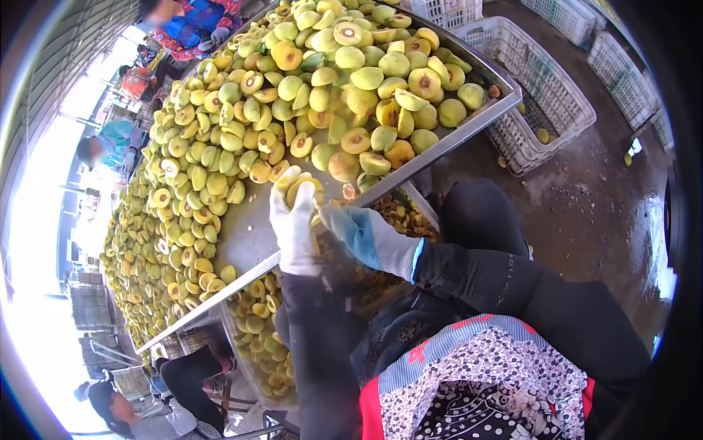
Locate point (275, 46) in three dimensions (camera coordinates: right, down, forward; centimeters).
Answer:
(-14.7, -38.9, 39.1)

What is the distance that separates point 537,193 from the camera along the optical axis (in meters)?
0.59

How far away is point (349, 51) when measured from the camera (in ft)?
1.14

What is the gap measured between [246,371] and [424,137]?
3.099 ft

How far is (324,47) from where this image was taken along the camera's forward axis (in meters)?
0.37

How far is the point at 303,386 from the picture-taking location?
27.6 centimetres

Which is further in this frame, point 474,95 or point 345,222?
point 474,95

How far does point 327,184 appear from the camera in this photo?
0.46 meters

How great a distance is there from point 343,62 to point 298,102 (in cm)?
12.5

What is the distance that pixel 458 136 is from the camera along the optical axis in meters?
0.32

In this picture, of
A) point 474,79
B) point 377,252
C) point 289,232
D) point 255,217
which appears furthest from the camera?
point 255,217

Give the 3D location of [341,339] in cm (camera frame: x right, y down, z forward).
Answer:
(0.4, 20.1, 33.2)

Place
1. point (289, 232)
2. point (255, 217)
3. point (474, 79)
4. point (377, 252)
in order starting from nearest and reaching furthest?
point (377, 252) → point (289, 232) → point (474, 79) → point (255, 217)

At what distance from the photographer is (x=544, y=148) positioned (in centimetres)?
39.8

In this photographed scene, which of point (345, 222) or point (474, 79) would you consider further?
point (474, 79)

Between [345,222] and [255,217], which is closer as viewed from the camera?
[345,222]

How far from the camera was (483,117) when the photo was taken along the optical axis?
0.986 feet

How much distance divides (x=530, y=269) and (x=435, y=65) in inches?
14.71

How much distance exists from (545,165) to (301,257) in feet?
3.24

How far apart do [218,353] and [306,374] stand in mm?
1050

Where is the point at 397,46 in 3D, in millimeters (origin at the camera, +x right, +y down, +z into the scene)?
(111, -326, 329)

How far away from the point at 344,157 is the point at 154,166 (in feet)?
1.86

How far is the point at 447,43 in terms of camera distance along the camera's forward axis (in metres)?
0.36
